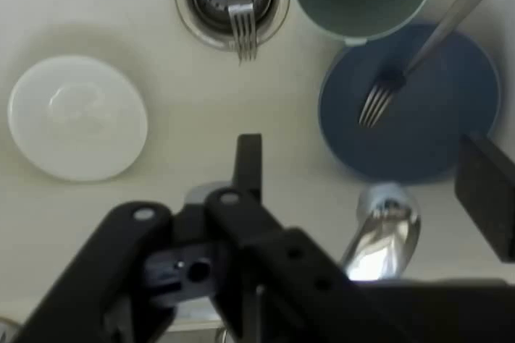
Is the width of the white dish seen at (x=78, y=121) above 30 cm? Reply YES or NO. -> NO
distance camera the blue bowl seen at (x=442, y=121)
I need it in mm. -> 518
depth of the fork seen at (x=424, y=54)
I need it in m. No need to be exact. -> 0.47
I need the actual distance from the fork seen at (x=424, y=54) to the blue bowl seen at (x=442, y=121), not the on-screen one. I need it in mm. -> 82
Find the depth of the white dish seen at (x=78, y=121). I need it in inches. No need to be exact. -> 21
